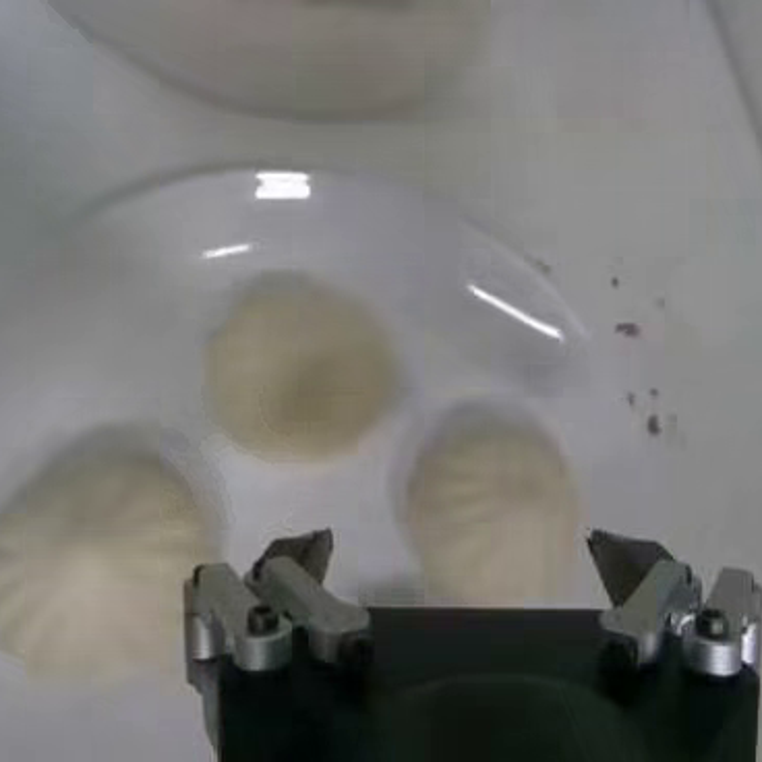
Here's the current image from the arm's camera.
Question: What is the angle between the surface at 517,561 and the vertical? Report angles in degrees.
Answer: 88 deg.

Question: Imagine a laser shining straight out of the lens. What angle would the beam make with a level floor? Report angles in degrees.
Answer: 69 deg.

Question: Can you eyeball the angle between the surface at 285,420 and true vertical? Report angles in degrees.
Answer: 88 deg.

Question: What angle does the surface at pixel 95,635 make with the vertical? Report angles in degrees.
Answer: 49 deg.

